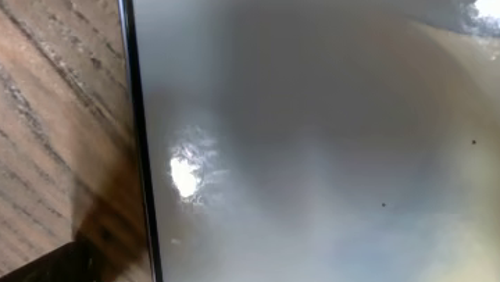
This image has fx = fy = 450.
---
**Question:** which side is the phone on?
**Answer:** Right

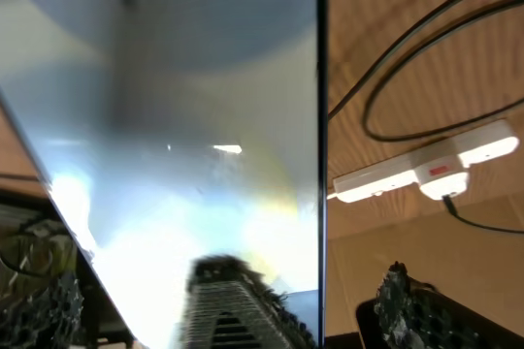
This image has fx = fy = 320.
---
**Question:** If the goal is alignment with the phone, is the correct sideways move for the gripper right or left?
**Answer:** Left

